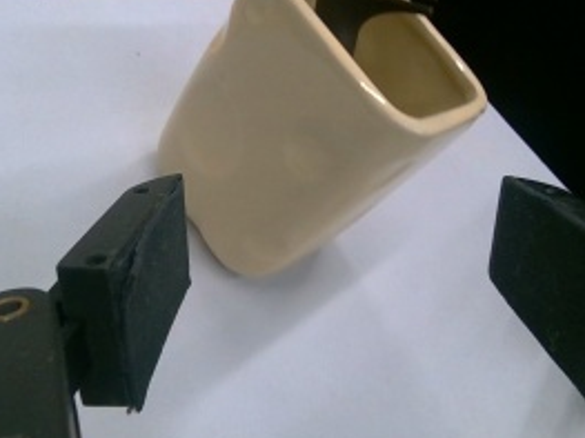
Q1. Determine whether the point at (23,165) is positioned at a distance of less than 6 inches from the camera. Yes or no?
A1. No

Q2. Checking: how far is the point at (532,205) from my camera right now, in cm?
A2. 9.4 centimetres

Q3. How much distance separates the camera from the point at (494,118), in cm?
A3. 49.5 centimetres

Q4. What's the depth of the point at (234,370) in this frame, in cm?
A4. 19.6 centimetres

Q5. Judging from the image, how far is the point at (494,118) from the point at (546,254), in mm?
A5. 450 millimetres

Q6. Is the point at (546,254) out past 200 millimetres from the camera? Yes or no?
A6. No

